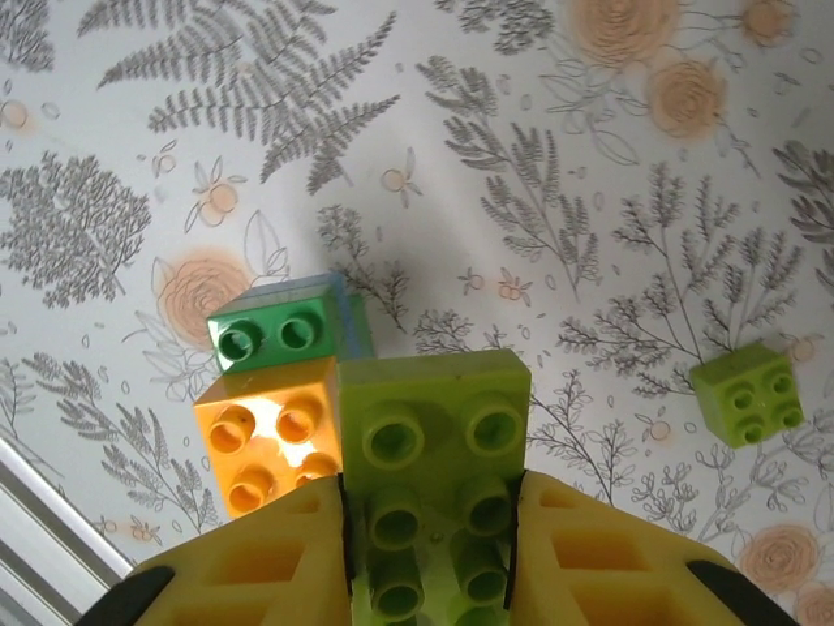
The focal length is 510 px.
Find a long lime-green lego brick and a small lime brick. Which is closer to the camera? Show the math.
Long lime-green lego brick: at (438, 450), depth: about 8.5 cm
Small lime brick: at (747, 391), depth: about 19.8 cm
Comparison: 8.5 < 19.8
Closer: long lime-green lego brick
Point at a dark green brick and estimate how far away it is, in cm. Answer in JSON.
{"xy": [276, 335], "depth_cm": 13.3}
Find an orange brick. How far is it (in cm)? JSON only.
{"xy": [269, 437], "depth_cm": 12.1}
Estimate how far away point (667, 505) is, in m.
0.237
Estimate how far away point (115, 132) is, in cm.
19.2
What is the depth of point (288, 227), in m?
0.202
